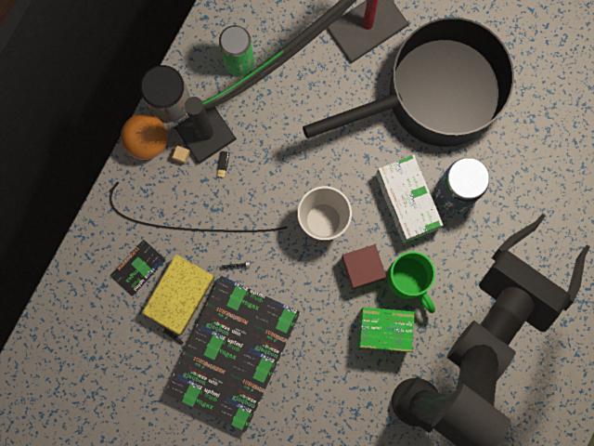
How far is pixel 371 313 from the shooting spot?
177.0 cm

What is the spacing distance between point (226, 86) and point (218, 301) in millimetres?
380

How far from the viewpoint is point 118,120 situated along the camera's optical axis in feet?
8.32

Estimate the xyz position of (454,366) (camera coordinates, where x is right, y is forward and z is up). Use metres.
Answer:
(0.268, 1.835, -0.244)

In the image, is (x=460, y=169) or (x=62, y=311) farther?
(x=62, y=311)

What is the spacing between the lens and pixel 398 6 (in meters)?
1.92

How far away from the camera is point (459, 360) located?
1388mm

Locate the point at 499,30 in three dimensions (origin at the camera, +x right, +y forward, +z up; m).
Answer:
(0.359, 1.909, 0.341)

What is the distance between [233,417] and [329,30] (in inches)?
27.19

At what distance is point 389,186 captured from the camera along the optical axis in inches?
71.08

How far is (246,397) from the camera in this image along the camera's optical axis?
1804 millimetres

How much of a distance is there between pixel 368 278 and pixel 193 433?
39.6 centimetres

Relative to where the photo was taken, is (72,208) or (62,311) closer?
(62,311)

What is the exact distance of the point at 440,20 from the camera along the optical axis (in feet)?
5.90

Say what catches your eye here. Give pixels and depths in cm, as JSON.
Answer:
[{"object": "card", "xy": [137, 268], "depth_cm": 185.7}, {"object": "can", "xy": [237, 50], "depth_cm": 176.8}]

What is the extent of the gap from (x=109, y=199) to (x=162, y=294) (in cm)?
19.5

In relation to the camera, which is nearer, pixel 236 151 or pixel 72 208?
pixel 236 151

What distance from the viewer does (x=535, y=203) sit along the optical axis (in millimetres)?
1870
